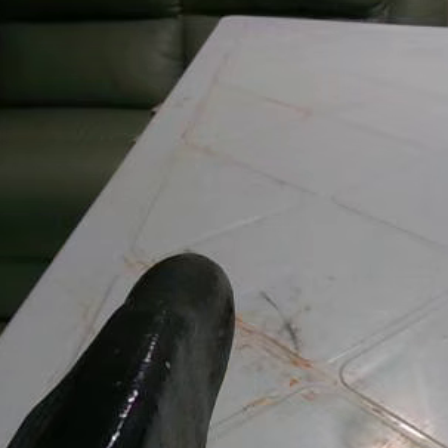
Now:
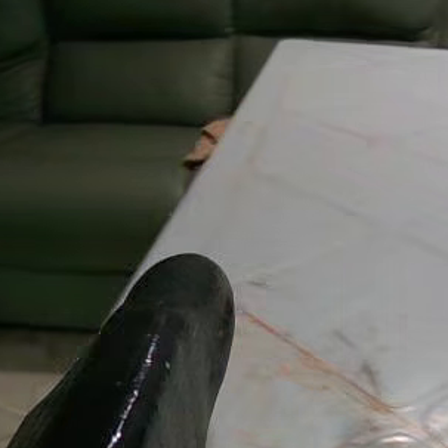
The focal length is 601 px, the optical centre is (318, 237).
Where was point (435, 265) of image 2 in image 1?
[363, 228]
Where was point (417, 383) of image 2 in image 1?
[338, 339]
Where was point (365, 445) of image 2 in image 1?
[284, 398]
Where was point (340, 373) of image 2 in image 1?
[263, 332]
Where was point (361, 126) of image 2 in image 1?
[299, 99]
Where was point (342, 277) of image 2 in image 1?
[270, 242]
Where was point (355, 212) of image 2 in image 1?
[288, 181]
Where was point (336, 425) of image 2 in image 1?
[255, 380]
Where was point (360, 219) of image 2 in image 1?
[292, 188]
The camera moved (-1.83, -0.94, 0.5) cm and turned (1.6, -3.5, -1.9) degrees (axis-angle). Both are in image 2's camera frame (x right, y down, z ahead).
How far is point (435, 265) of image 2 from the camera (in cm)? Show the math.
Same point in image 1: (363, 228)
Lens distortion: small
With the camera's turn undone = (363, 228) rotated by (-1.6, 3.5, 1.9) degrees = (400, 247)
Shift in x = 400 - 435 = -35 px
Pixels from centre = 400 - 318 = 82 px
Depth = (focal length × move right - pixels from centre × move ahead) / shift = (601 × (-1.83) - 82 × 0.5) / (-35) = (-1099.83 - 41) / (-35) = -1140.83 / (-35) = 32.6 cm
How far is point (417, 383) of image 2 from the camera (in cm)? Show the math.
Same point in image 1: (338, 339)
Lens distortion: small
With the camera's turn undone = (338, 339) rotated by (-1.6, 3.5, 1.9) degrees = (371, 358)
Shift in x = 371 - 417 = -46 px
Pixels from centre = 371 - 318 = 53 px
Depth = (focal length × move right - pixels from centre × move ahead) / shift = (601 × (-1.83) - 53 × 0.5) / (-46) = (-1099.83 - 26.5) / (-46) = -1126.33 / (-46) = 24.5 cm
